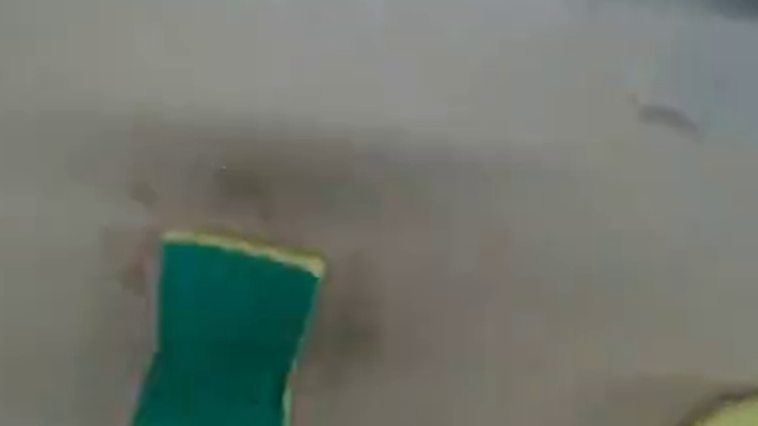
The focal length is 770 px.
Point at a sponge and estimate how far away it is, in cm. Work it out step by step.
Position in the image: (234, 298)
Opposite edges: (156, 341), (289, 371)
Span in the image = √((289 − 156)² + (371 − 341)²) = 136 px
Actual span ≈ 6.0 cm
Distance = focal length × actual span / span in the image = 770 × 6.0 / 136 = 34.0 cm
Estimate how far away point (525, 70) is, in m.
0.326
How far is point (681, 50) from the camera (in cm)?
32.4
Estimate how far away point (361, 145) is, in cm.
33.4
